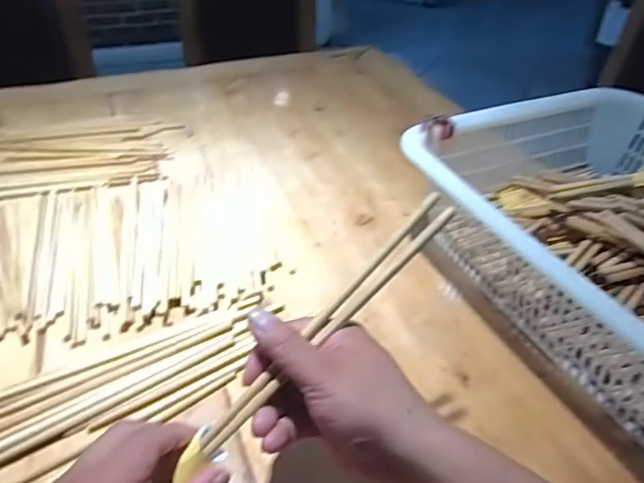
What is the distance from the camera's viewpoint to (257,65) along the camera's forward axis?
105.2cm

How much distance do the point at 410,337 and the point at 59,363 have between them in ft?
1.06

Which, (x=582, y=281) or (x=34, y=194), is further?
(x=34, y=194)

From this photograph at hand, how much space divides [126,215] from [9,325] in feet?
0.61

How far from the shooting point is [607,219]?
0.47 m

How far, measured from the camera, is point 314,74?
1.02 metres

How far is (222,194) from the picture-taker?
0.67 m

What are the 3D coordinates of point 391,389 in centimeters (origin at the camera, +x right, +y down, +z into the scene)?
(4.0, 8.5, 29.8)

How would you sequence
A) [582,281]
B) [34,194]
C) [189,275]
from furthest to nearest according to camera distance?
[34,194], [189,275], [582,281]

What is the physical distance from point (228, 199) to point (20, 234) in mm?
244

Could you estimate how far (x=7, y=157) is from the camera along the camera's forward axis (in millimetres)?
740

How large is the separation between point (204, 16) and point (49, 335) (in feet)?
4.61

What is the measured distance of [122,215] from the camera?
630 mm

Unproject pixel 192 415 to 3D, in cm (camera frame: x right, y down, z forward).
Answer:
(-10.6, 14.2, 42.2)

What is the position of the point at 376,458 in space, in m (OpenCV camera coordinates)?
(0.030, 0.122, 0.290)

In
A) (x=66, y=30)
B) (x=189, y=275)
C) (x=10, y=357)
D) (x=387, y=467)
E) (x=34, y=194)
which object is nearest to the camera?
(x=387, y=467)

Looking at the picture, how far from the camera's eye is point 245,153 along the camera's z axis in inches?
30.09

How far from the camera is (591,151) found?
0.69 meters

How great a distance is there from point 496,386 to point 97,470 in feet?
1.05

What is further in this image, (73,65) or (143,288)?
(73,65)

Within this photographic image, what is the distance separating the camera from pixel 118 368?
460 millimetres

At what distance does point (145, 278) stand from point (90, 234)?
120mm

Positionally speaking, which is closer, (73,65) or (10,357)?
(10,357)
